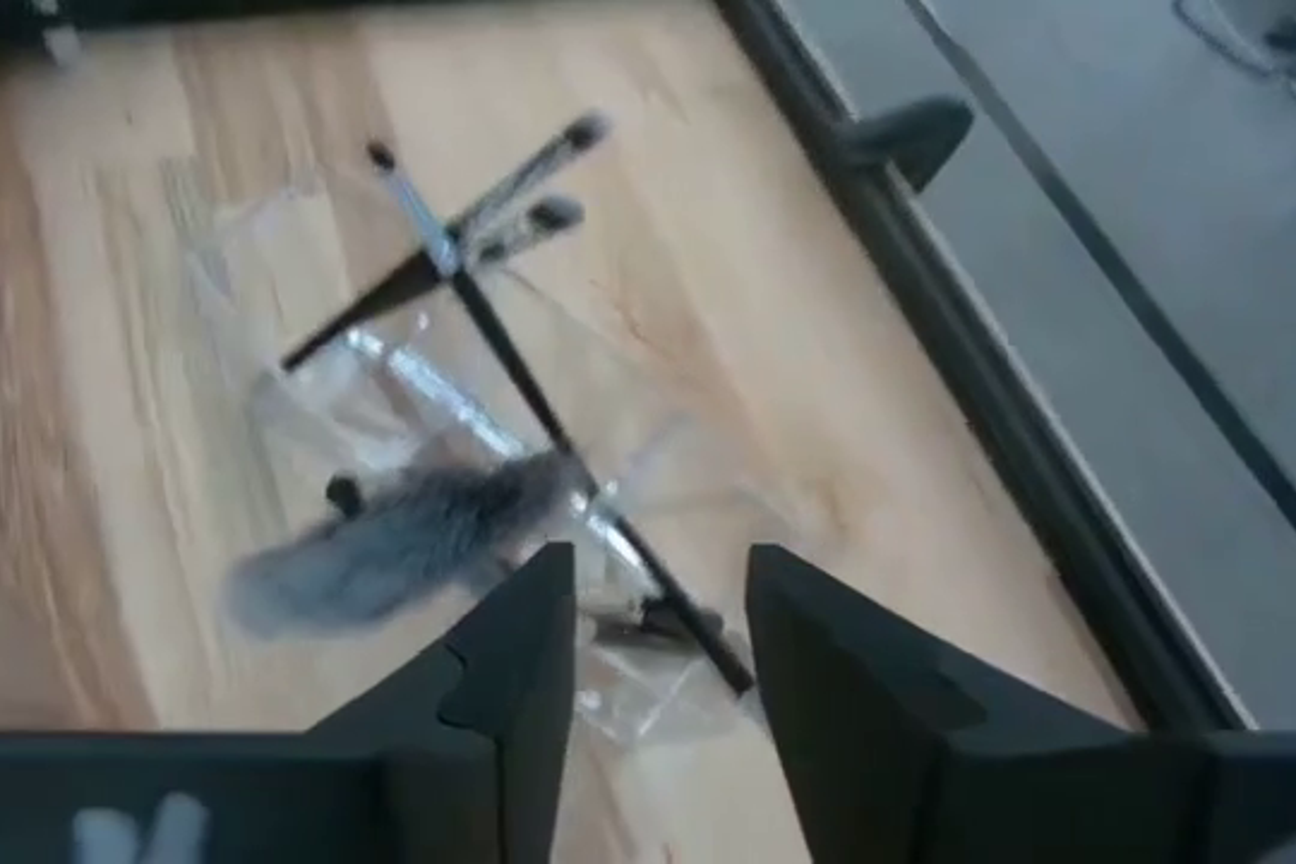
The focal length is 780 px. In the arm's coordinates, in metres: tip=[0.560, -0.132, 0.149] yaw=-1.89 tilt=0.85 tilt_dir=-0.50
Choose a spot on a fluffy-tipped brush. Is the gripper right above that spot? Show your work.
Fluffy-tipped brush: at (375, 560)
Where the gripper would land: (522, 711)
Error right in the picture: about -0.041 m
Error up in the picture: about 0.005 m
Picture right, in the arm's axes = (cos(yaw), sin(yaw)) = (cos(-1.89), sin(-1.89)) = (-0.314, -0.949)
Picture up, in the arm's axes = (-sin(yaw), cos(yaw)) = (0.949, -0.314)
Move = error right * picture right + error up * picture up = -0.041 * (-0.314, -0.949) + 0.005 * (0.949, -0.314) = (0.018, 0.037) m
New position = tip + move = (0.560, -0.132) + (0.018, 0.037) = (0.578, -0.095) m
Length of the move = sqrt(0.018^2 + 0.037^2) = 0.041 m
Lined up (within 0.02 m)? 0.041 >= 0.02, so no
